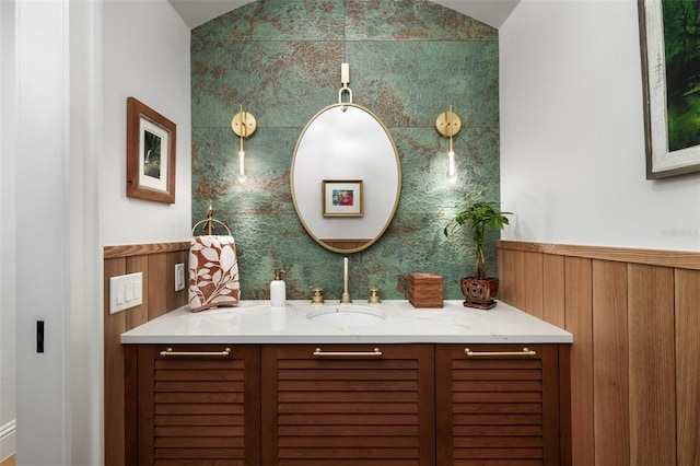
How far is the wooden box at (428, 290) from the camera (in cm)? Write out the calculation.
Opposite edges: (407, 290), (444, 290)
Real span ~ 17.5 cm
Span in the image = 444 - 407 = 37 px
Focal length ~ 360 px
Distance = focal length * real span / span in the image = 360 * 17.5 / 37 = 170.3 cm
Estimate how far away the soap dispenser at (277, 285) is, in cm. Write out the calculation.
Opposite edges: (277, 268), (278, 307)
Real span ~ 18.9 cm
Span in the image = sqrt((278 - 277)**2 + (307 - 268)**2) = 39 px
Distance = focal length * real span / span in the image = 360 * 18.9 / 39 = 174.5 cm
